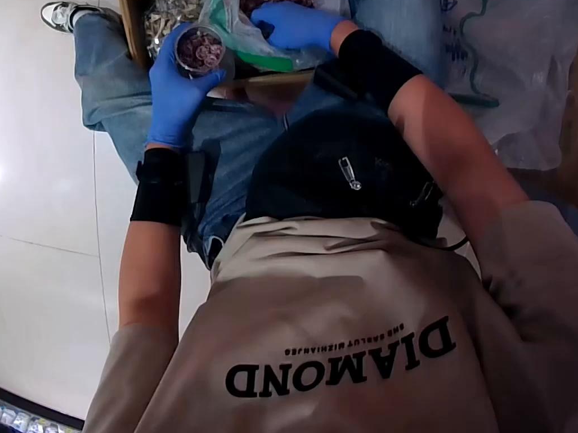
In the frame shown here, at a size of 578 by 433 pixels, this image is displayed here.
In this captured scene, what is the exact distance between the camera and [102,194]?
1042 mm

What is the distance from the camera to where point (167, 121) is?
17.50 inches

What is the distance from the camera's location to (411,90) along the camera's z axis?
0.368 m

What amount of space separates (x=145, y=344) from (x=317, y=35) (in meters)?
0.457

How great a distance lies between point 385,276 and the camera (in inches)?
11.84

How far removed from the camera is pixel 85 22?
67.7 cm

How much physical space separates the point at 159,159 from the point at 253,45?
0.724 ft

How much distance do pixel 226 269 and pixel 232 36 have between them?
0.343 m

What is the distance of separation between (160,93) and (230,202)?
18.5 centimetres

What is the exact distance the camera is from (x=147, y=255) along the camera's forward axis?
0.409 m

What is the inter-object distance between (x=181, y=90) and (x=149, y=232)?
0.202 metres

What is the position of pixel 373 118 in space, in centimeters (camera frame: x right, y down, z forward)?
(11.4, -12.2, 43.1)

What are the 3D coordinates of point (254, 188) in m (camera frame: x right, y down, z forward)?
(-0.042, -0.033, 0.416)

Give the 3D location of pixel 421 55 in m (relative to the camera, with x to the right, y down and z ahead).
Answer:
(0.203, -0.217, 0.434)

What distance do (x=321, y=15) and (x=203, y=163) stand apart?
282 mm

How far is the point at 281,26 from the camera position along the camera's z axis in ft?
1.517

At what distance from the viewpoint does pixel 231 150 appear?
0.480 metres

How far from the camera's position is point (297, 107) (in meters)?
0.476
